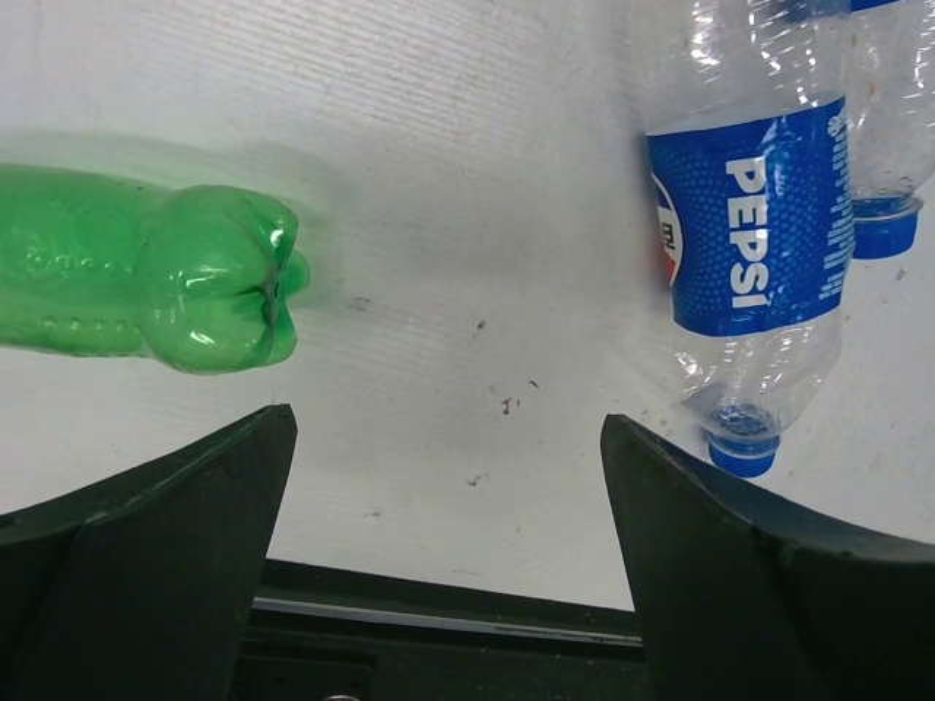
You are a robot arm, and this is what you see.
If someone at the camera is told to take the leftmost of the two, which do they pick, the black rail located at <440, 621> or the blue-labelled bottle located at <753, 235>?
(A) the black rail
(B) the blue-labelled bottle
(A)
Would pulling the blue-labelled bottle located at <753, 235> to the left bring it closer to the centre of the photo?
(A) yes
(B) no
(A)
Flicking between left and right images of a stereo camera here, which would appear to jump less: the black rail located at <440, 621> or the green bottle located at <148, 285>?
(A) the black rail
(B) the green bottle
(A)
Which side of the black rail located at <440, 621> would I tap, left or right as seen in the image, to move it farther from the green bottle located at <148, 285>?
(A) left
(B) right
(A)
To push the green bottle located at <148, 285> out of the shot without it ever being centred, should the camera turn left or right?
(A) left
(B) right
(B)
